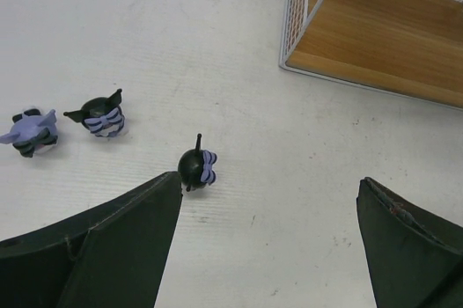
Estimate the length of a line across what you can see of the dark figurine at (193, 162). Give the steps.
Actual size: about 3.7 cm
Edge pixels: (178, 169), (216, 154)
Size in the image = sqrt((216 - 178)^2 + (169 - 154)^2) = 41 px
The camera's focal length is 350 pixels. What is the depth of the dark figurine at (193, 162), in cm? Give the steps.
Distance = focal length * actual size / size in the image = 350 * 3.7 / 41 = 31.6 cm
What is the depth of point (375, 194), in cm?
12.2
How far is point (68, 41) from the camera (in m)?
0.36
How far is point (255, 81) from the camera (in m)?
0.41
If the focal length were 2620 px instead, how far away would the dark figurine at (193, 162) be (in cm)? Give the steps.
Distance = focal length * actual size / size in the image = 2620 * 3.7 / 41 = 236.4 cm
